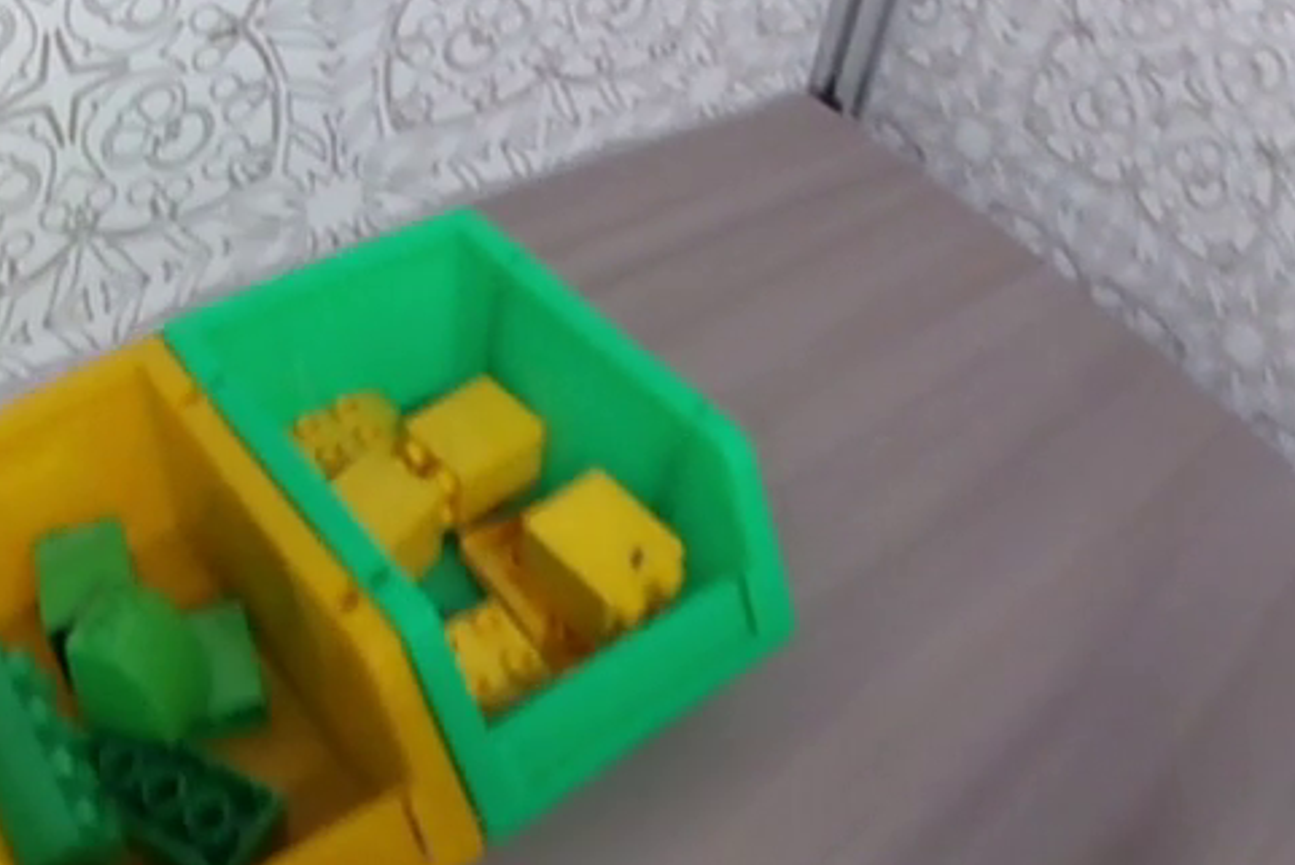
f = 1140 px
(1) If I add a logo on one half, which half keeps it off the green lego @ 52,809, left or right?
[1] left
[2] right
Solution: [2]
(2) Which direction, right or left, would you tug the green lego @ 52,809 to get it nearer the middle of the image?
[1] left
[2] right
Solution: [2]
